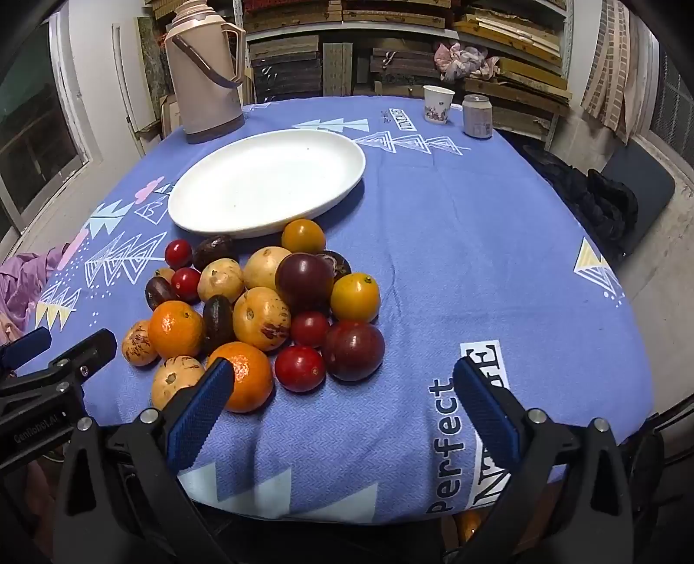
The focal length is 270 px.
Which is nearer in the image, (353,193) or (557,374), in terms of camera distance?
(557,374)

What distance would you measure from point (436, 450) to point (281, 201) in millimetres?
287

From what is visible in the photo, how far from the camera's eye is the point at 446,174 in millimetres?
344

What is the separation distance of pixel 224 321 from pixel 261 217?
0.149 metres

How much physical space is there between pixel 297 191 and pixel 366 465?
0.291 metres

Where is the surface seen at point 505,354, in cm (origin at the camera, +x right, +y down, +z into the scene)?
(12.9, 5.4, 17.7)

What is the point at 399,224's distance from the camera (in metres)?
0.274

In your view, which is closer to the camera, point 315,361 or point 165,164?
point 315,361

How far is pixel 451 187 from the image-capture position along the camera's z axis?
1.051 feet

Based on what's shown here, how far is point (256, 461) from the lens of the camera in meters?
0.136

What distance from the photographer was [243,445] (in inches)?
5.58

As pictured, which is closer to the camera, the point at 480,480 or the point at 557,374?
the point at 480,480

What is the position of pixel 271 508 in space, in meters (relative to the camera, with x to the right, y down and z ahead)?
(-0.043, 0.136, 0.116)

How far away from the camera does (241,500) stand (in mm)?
117

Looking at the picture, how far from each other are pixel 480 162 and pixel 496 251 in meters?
0.232

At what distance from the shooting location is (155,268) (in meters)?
0.249

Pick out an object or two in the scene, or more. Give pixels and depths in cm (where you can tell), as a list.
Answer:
- bare white plate [347, 174]
- worktop [477, 243]: 25.4 cm
- fruits [265, 304]: 17.3 cm

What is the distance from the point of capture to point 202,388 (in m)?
0.081
